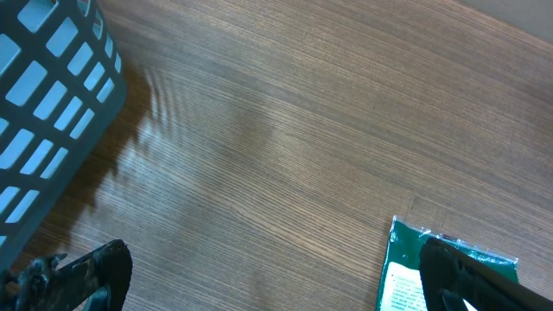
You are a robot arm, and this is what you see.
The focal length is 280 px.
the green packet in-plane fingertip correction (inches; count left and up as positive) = (-4.6, -5.9)
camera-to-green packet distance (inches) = 10.2
